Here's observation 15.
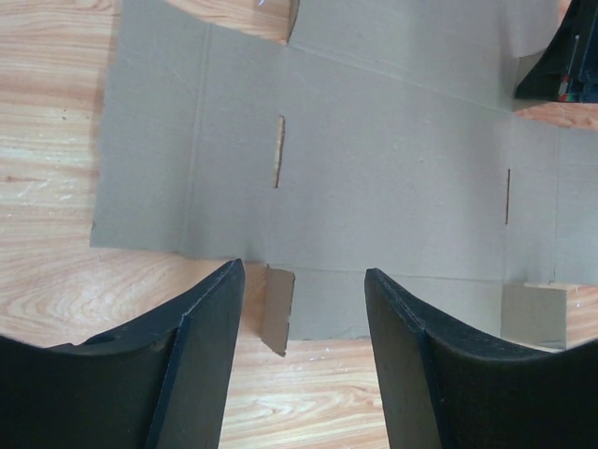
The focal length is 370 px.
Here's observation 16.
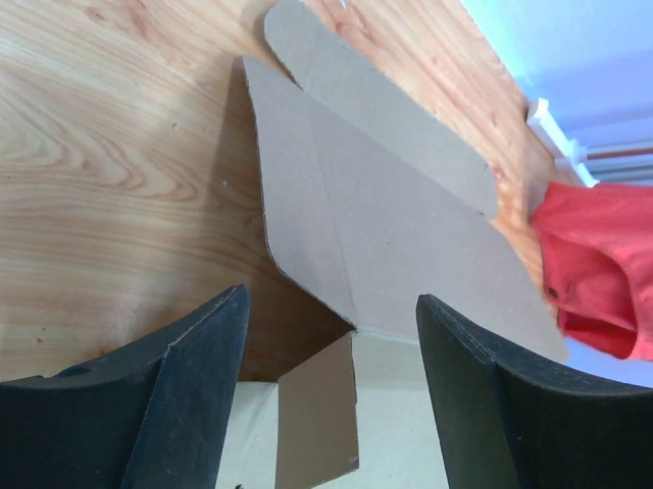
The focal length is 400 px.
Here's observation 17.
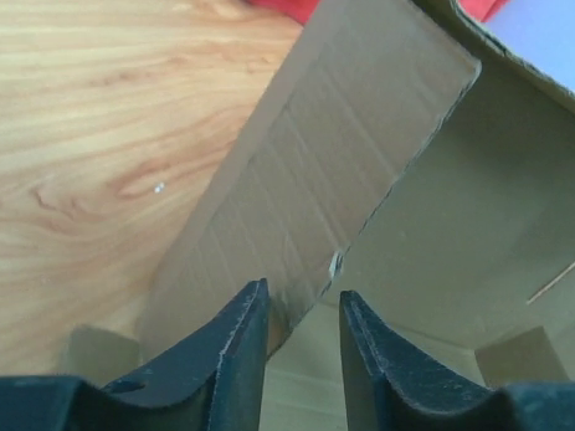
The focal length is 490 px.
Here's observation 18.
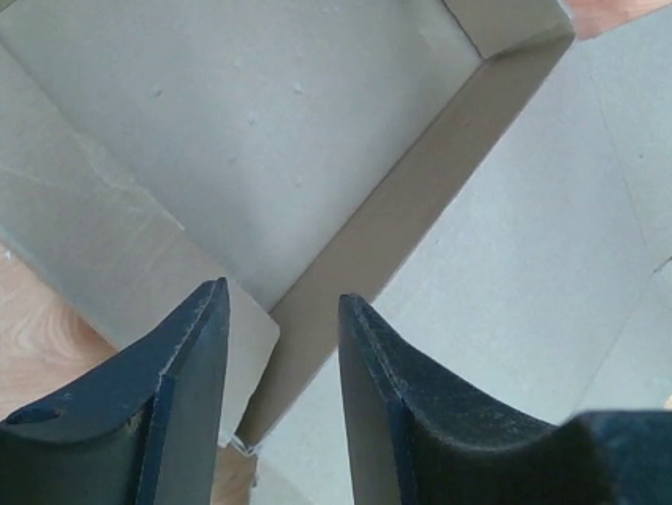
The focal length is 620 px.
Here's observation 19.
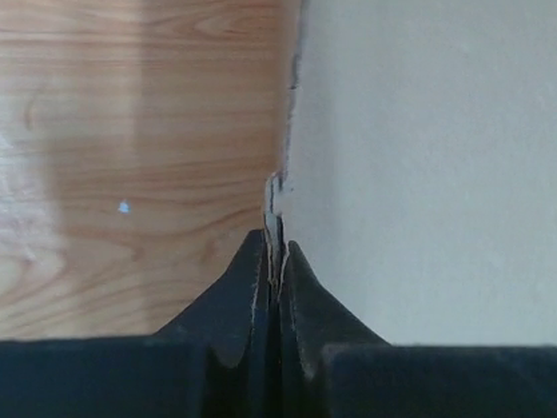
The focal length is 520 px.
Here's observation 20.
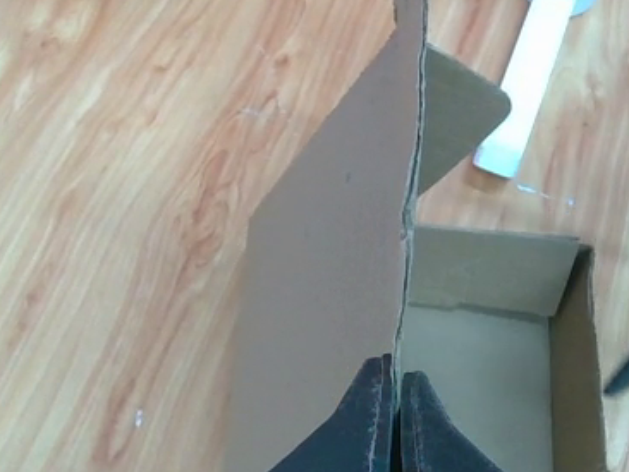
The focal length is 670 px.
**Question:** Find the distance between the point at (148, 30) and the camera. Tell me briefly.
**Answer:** Roughly 500 mm.

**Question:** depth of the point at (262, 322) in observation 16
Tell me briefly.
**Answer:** I'd estimate 262 mm.

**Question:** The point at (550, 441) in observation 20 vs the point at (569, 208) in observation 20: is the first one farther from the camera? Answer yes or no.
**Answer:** No.

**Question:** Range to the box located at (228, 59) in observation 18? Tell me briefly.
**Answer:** Close to 288 mm.

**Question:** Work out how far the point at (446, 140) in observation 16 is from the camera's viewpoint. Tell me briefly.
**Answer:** That's 426 mm.

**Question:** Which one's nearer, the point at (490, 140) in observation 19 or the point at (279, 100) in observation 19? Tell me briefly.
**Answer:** The nearer one is the point at (279, 100) in observation 19.

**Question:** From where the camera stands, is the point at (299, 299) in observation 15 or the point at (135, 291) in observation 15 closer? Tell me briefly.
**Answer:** The point at (135, 291) in observation 15 sits closer.

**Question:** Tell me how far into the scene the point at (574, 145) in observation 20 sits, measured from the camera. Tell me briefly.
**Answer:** Roughly 464 mm from the viewpoint.

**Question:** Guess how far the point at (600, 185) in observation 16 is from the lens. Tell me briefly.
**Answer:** Somewhere near 535 mm.

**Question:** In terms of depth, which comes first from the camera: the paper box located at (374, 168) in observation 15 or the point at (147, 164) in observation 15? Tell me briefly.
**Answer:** The point at (147, 164) in observation 15.

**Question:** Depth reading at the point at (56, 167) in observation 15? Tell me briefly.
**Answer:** Close to 239 mm.

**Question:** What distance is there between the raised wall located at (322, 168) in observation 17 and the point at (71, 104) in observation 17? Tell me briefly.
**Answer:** The distance is about 217 mm.

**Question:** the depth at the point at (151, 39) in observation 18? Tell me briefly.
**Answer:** 271 mm, roughly.

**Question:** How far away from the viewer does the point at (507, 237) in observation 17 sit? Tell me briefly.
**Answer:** Somewhere near 302 mm.

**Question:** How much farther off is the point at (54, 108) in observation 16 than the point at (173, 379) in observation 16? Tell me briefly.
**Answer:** That's about 97 mm.

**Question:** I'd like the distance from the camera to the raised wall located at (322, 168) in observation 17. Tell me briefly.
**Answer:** The depth is 151 mm.

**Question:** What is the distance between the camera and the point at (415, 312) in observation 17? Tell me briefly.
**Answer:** 340 mm from the camera.

